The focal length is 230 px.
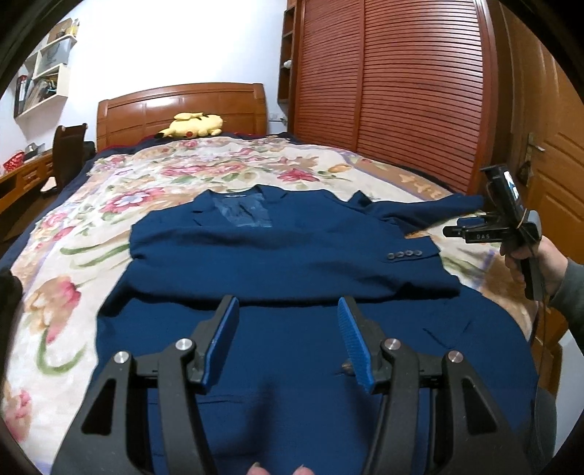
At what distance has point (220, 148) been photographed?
1.288 meters

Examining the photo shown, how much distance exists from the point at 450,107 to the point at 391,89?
31.7 centimetres

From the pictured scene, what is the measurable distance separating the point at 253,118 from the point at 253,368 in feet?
6.518

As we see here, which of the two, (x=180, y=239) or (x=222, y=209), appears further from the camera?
(x=222, y=209)

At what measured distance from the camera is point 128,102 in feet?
3.801

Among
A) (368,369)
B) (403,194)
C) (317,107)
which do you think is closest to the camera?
(368,369)

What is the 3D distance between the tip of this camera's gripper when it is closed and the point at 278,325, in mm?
91

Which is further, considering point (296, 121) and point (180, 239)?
point (296, 121)

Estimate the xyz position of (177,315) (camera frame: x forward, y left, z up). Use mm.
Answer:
(209, 120, -77)

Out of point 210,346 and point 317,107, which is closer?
point 210,346

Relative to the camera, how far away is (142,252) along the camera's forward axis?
266mm

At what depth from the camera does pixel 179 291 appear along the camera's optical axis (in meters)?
0.228

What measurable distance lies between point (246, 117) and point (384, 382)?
2024mm

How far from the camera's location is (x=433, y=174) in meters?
0.771

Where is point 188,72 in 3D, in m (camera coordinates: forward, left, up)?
(1.329, 0.849, 1.420)

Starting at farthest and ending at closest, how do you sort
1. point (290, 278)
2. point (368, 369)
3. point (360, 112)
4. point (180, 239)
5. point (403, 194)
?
point (360, 112), point (403, 194), point (180, 239), point (290, 278), point (368, 369)

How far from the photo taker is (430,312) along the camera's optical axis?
0.216 meters

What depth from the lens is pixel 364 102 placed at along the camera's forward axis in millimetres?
967

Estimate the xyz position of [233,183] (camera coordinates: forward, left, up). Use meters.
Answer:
(0.632, 0.169, 0.173)

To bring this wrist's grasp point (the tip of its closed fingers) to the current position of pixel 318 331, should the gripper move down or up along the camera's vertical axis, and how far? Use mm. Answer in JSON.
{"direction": "down", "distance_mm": 51}

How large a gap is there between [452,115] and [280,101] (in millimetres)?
1663

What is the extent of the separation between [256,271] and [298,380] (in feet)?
0.488

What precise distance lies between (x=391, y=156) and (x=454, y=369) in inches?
42.50

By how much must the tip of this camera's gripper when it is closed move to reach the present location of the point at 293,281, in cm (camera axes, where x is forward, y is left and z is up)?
(13.1, -0.4, -1.1)

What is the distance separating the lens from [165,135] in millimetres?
1237

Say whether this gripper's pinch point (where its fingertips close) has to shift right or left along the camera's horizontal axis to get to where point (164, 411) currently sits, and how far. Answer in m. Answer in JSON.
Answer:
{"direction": "left", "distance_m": 0.035}

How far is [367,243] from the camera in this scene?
0.350 meters
